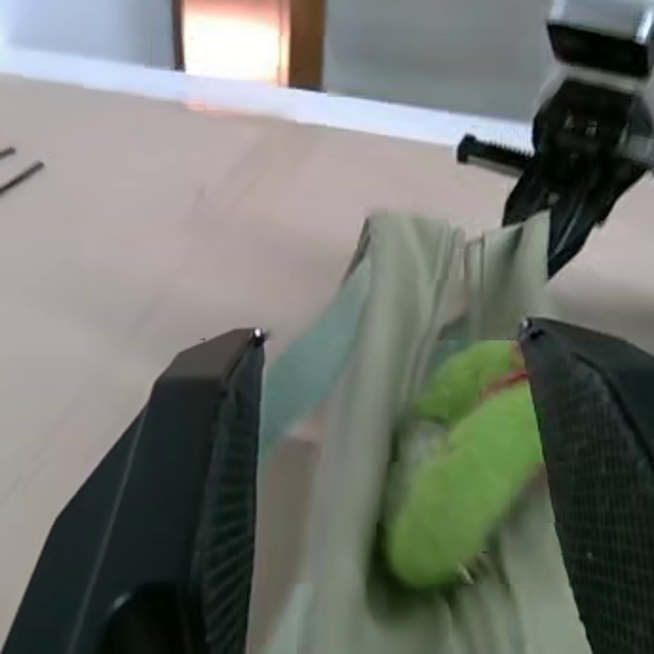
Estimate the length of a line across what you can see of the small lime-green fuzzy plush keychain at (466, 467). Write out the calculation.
True size ≈ 4.4 cm
Edge pixels: (405, 427), (516, 501)
Apparent size = √((516 - 405)² + (501 - 427)²) = 133 px
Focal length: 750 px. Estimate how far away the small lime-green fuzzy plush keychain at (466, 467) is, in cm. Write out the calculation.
Depth = focal length · true size / apparent size = 750 · 4.4 / 133 = 24.8 cm
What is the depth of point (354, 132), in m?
0.72
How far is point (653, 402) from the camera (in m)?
0.07
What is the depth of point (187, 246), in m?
0.53
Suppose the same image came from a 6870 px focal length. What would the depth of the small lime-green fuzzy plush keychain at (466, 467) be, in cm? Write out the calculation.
Depth = focal length · true size / apparent size = 6870 · 4.4 / 133 = 227.3 cm
